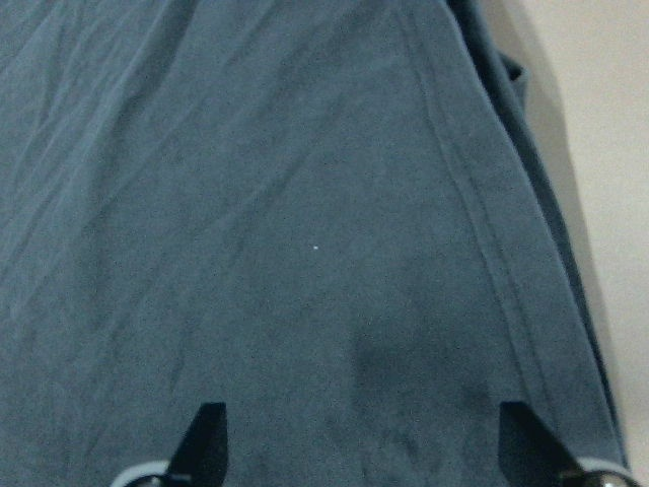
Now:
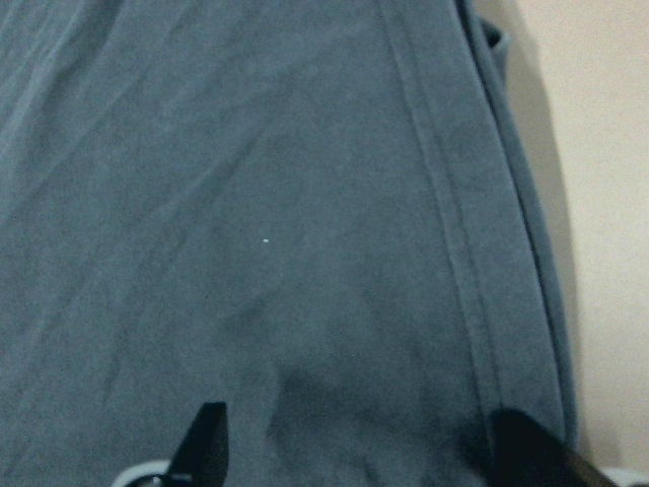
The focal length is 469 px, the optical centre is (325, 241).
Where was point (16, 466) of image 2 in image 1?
[96, 450]
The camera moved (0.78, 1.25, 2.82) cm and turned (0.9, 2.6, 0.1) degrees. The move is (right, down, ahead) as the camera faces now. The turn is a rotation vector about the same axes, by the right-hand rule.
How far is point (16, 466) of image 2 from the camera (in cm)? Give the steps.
In image 1: (96, 450)
Lens distortion: small
With the camera's turn undone = (96, 450) rotated by (-0.9, -2.6, -0.1) degrees = (68, 464)
Disparity in x = 68 − 16 = 52 px
Pixels from centre = 68 − 325 = -257 px
Depth = (focal length × move right − pixels from centre × move ahead) ÷ disparity = (469 × 0.78 − (-257) × 2.82) ÷ 52 = (365.82 − (-724.74)) ÷ 52 = 1090.56 ÷ 52 = 21.0 cm
